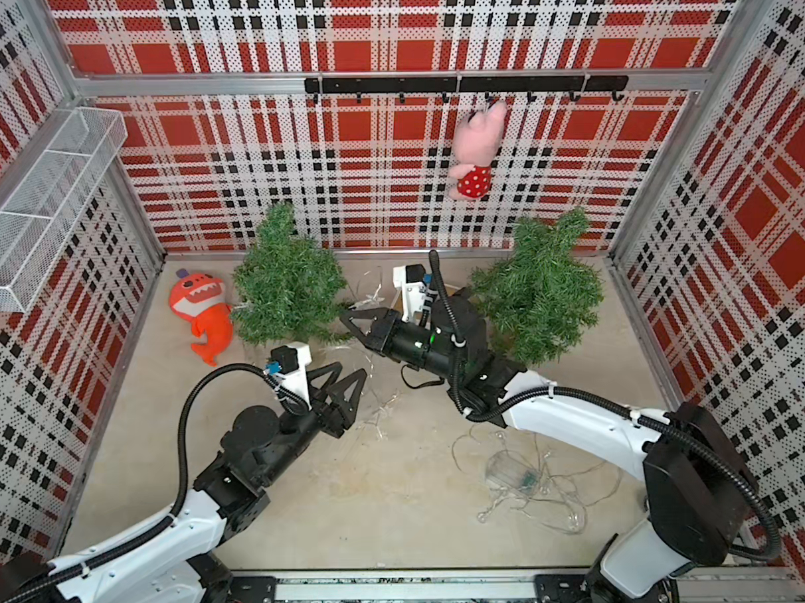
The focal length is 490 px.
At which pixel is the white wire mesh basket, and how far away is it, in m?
(8, 270), 0.695 m
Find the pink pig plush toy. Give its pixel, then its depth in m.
(479, 137), 0.918 m
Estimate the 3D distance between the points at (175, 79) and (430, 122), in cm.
50.4
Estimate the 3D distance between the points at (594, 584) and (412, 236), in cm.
85.0
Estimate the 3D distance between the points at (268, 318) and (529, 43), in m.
0.677
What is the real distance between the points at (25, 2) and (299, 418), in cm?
80.1
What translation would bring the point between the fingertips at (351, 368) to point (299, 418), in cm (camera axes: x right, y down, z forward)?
-6.8, 5.8, -8.3
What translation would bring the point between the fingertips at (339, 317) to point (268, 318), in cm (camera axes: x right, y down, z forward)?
-11.9, 0.4, 3.9
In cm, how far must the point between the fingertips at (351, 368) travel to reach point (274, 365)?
14.5
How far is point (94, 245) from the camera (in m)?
1.019
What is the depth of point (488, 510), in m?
0.832
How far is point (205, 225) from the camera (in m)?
1.212
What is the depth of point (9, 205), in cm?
71.7
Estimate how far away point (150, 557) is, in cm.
49.6
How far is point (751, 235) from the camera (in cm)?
85.0
